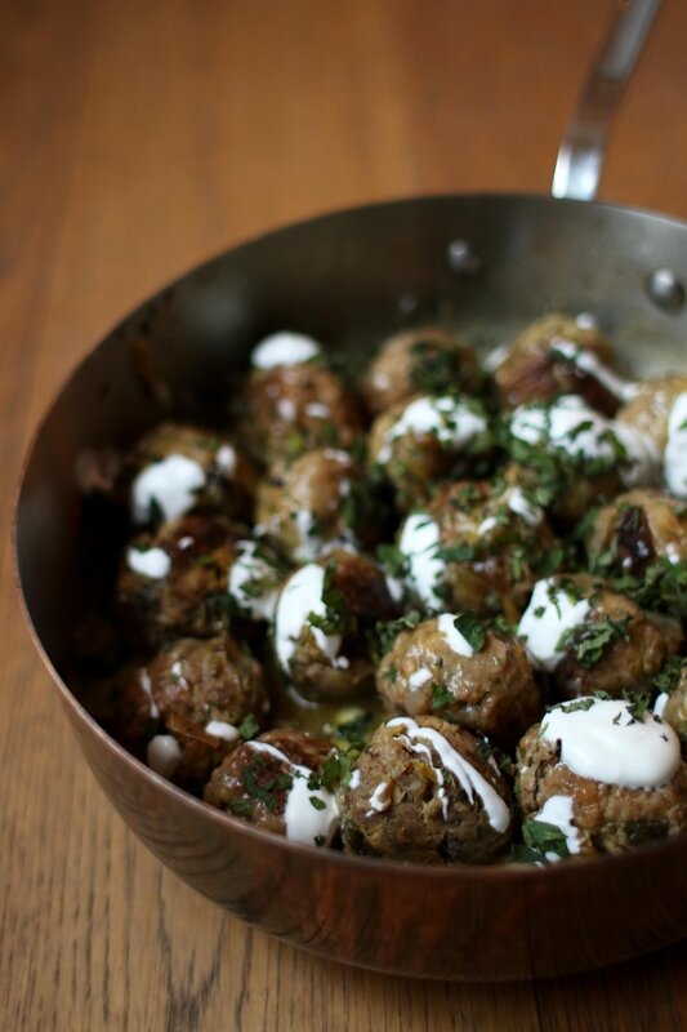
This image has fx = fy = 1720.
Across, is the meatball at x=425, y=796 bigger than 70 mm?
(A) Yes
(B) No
B
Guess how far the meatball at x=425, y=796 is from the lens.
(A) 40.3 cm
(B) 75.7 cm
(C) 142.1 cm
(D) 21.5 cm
A
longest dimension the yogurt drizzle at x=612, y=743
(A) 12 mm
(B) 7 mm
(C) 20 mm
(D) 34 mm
D
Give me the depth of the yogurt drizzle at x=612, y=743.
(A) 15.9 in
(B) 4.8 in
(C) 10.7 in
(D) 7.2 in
A
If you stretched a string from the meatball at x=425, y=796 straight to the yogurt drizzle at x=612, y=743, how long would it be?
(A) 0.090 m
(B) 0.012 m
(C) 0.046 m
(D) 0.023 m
C
